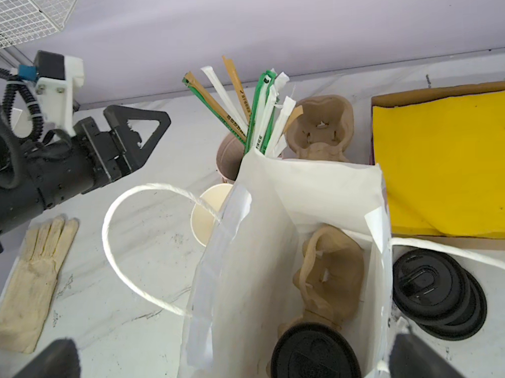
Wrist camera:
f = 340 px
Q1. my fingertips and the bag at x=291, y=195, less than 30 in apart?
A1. Yes.

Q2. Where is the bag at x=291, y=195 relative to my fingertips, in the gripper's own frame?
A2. 2.9 in right; 4.8 in down; 10.5 in forward.

